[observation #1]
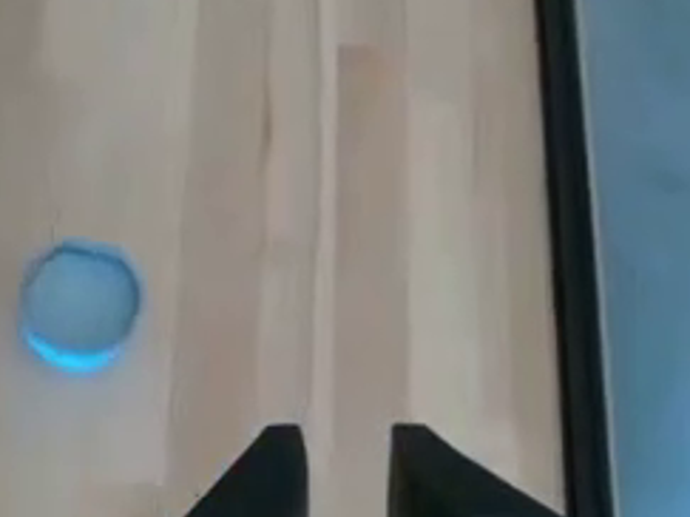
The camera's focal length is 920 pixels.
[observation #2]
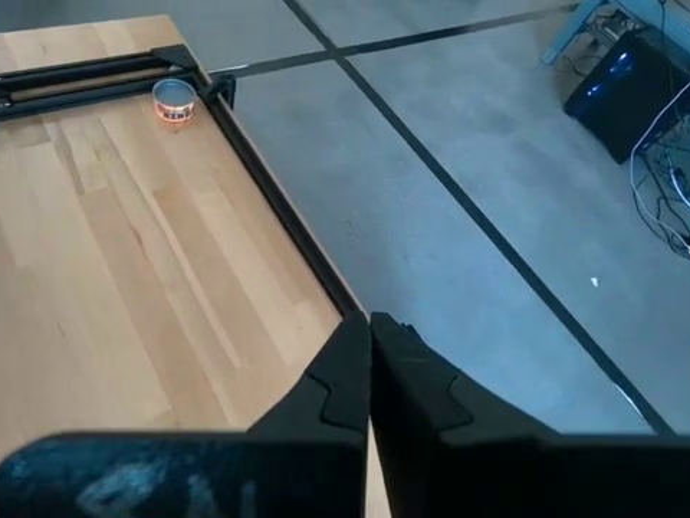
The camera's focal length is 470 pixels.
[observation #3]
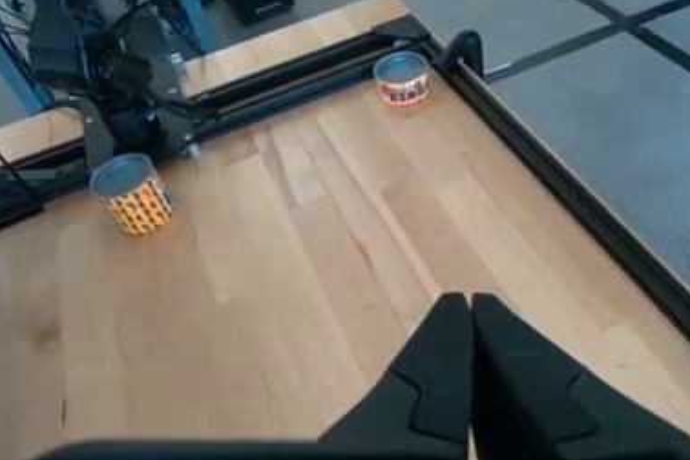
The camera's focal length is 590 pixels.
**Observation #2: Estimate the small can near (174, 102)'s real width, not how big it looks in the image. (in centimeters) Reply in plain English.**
A gripper closing on the small can near (174, 102) needs an opening of about 6.5cm.

